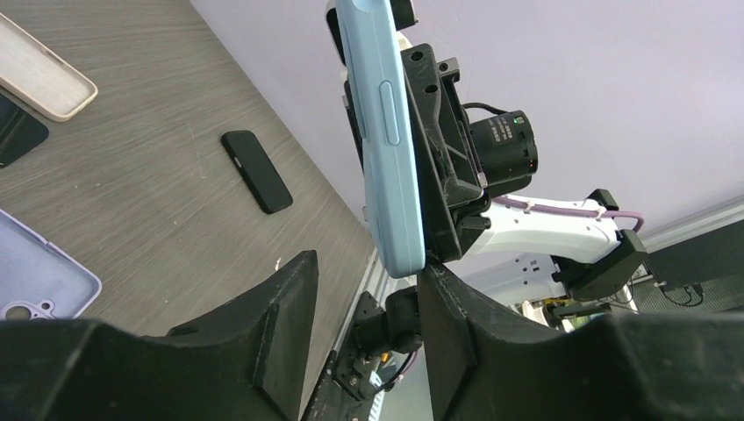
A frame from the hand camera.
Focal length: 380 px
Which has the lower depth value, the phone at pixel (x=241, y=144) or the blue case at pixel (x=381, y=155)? Checking the phone at pixel (x=241, y=144) against the blue case at pixel (x=381, y=155), the one with less depth is the blue case.
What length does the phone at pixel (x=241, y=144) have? Tip to tip, the phone at pixel (x=241, y=144) measures about 0.151 m.
